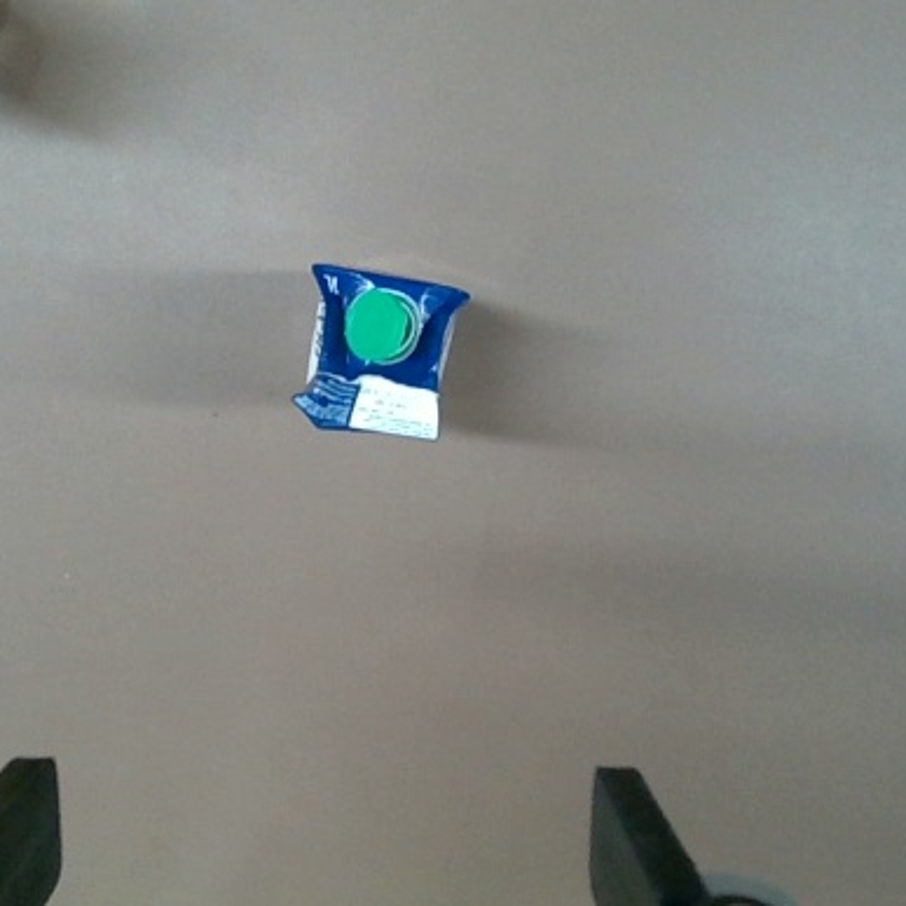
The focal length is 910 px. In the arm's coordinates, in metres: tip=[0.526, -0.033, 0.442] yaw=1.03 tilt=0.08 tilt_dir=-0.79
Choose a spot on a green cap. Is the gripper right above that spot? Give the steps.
Green cap: pixel (385, 321)
Spot straight below the gripper: (382, 455)
Offset right in the image ≈ 0.008 m
Offset up in the image ≈ 0.089 m
Image right, in the arm's axes = (cos(yaw), sin(yaw)) = (cos(1.03), sin(1.03)) = (0.515, 0.857)
Image up, in the arm's axes = (-sin(yaw), cos(yaw)) = (-0.857, 0.515)
Move = offset right · image right + offset up · image up = 0.008 · (0.515, 0.857) + 0.089 · (-0.857, 0.515) = (-0.072, 0.053) m
Goal = tip + move = (0.526, -0.033) + (-0.072, 0.053) = (0.454, 0.020) m
Distance to move = √((-0.072)² + 0.053²) = 0.089 m
Lined up (within 0.02 m)? 0.089 ≥ 0.02, so no
